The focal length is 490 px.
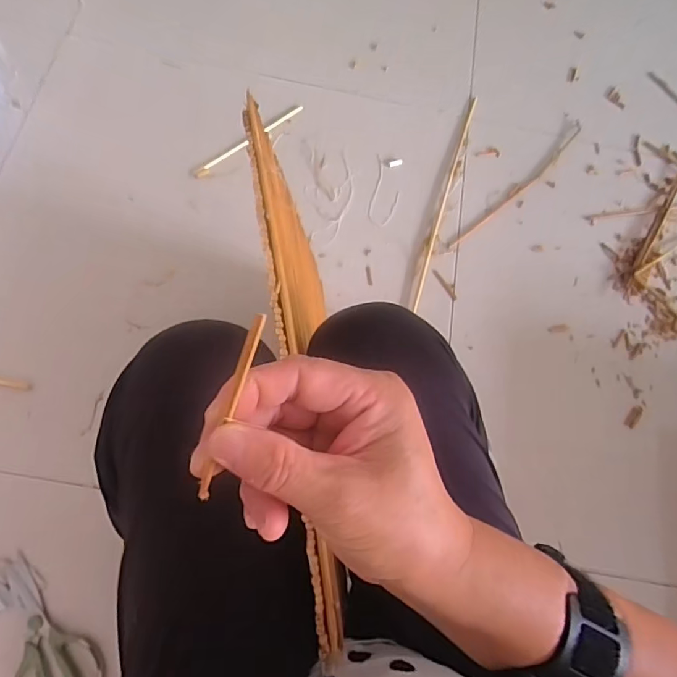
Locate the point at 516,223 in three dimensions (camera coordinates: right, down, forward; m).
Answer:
(0.318, -0.206, 0.877)

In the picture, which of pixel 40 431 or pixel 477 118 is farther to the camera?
pixel 477 118

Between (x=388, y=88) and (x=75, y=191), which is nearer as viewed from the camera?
(x=75, y=191)

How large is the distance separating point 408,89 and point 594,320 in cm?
55.9

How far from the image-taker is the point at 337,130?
0.911 m

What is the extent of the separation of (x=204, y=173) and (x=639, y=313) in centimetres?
79.1

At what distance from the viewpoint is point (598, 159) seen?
927mm

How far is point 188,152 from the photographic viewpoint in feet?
2.857

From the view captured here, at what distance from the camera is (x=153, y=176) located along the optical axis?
0.846 m

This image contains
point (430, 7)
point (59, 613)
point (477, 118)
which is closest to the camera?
point (59, 613)

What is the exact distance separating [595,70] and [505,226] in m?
0.438

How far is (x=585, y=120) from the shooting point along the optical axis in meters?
0.955

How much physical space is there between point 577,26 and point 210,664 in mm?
1276

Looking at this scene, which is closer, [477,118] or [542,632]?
[542,632]

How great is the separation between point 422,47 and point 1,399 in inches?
38.92

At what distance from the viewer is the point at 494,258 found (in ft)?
2.809

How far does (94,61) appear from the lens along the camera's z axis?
0.935 metres

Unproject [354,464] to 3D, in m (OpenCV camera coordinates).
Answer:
(0.006, 0.048, 0.187)

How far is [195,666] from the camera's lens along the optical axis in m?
0.322

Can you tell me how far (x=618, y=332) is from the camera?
827mm

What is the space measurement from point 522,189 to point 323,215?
374 millimetres

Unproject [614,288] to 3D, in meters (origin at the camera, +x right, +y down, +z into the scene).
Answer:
(0.479, -0.087, 0.848)

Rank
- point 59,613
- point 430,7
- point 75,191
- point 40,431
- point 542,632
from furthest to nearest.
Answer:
1. point 430,7
2. point 75,191
3. point 40,431
4. point 59,613
5. point 542,632
